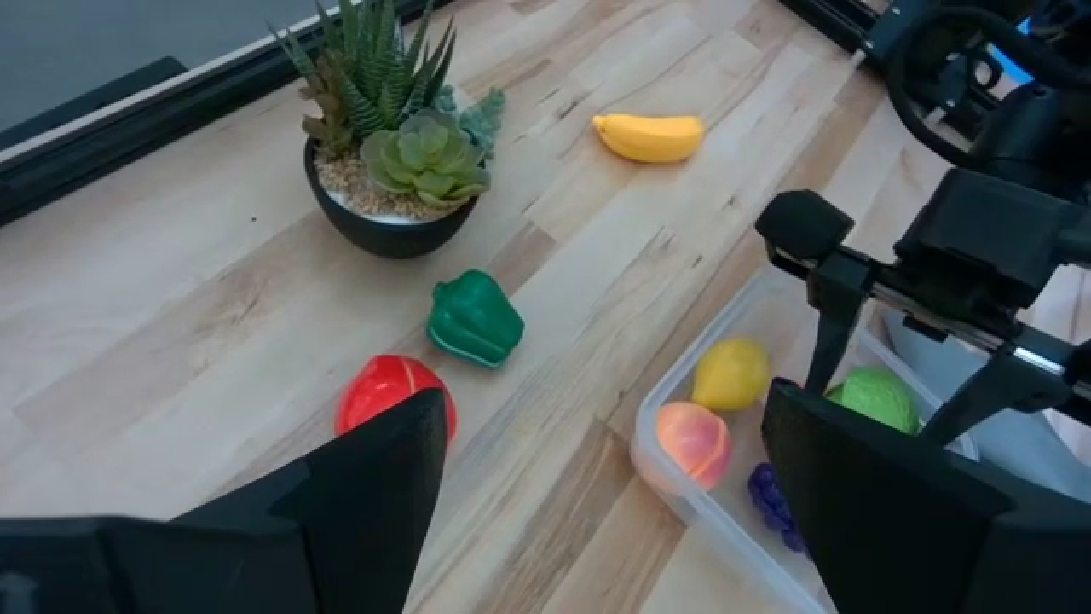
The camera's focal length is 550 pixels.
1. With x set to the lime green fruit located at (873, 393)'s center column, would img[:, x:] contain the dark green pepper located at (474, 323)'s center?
no
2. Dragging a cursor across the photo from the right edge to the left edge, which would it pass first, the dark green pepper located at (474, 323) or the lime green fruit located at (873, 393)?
the lime green fruit
